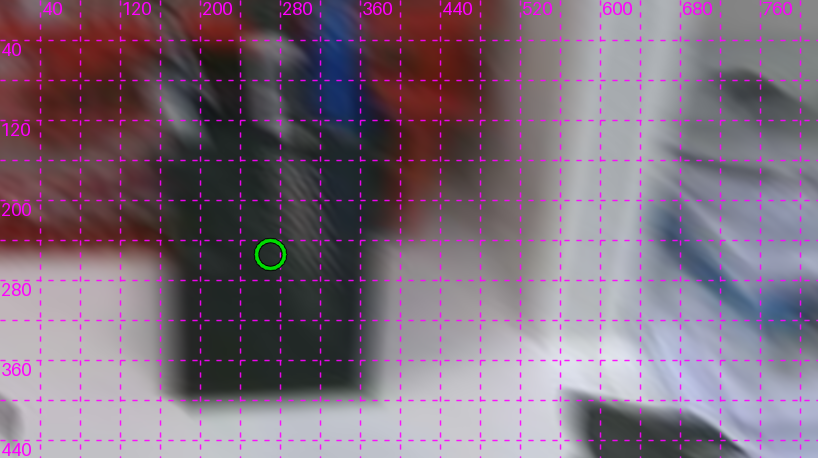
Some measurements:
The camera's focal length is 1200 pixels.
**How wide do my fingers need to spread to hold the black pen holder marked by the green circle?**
2.8 in

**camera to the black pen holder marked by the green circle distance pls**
15.9 in

